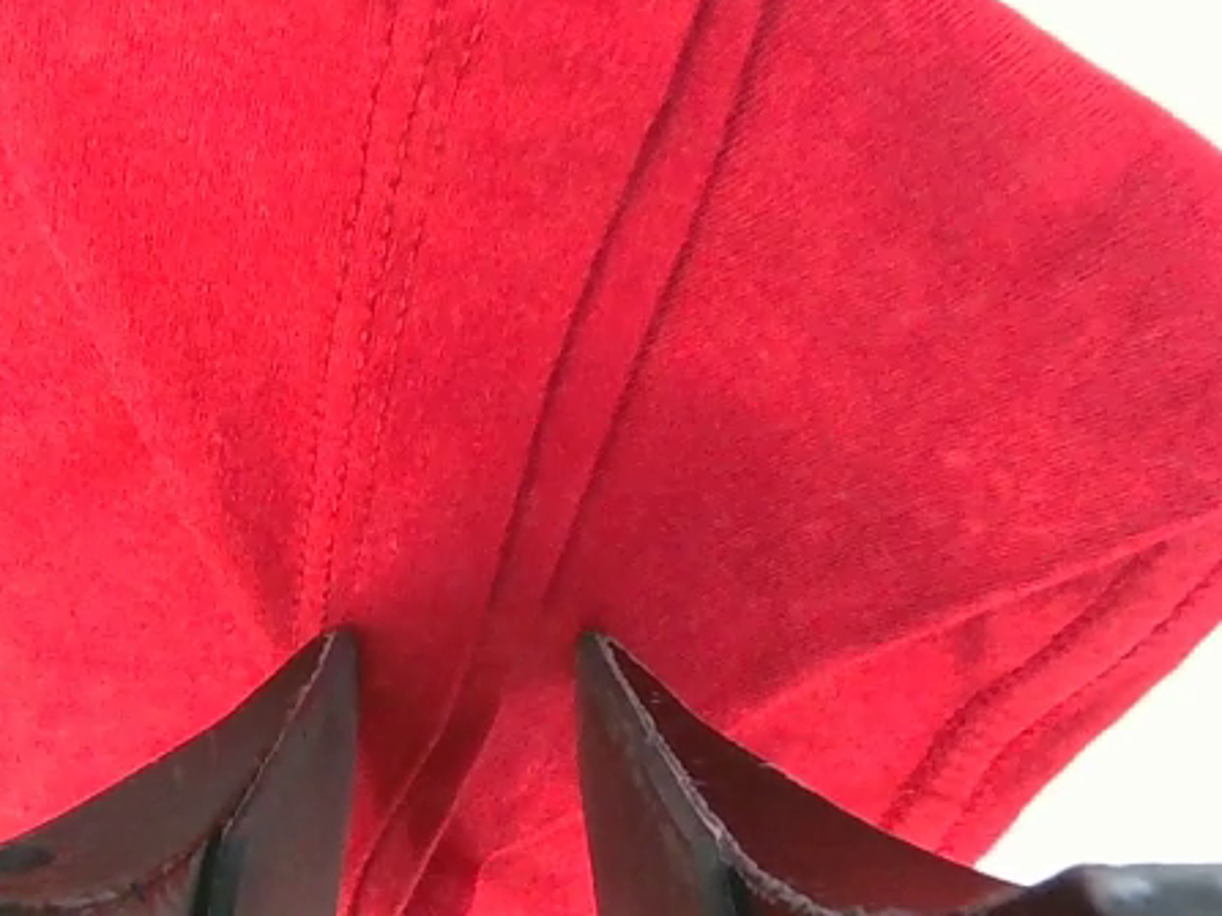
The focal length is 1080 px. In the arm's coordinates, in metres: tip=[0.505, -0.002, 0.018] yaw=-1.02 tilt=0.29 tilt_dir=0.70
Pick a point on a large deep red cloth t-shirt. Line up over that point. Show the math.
Large deep red cloth t-shirt: pixel (132, 272)
Spot straight below the gripper: (462, 657)
Gap right in the image ≈ -0.036 m
Gap up in the image ≈ 0.055 m
Image right, in the arm's axes = (cos(yaw), sin(yaw)) = (cos(-1.02), sin(-1.02)) = (0.523, -0.852)
Image up, in the arm's axes = (-sin(yaw), cos(yaw)) = (0.852, 0.523)
Move = gap right × image right + gap up × image up = -0.036 × (0.523, -0.852) + 0.055 × (0.852, 0.523) = (0.028, 0.059) m
New position = tip + move = (0.505, -0.002) + (0.028, 0.059) = (0.533, 0.057) m
Distance to move = √(0.028² + 0.059²) = 0.065 m
Lined up before the move (within 0.02 m)? 0.065 ≥ 0.02, so no
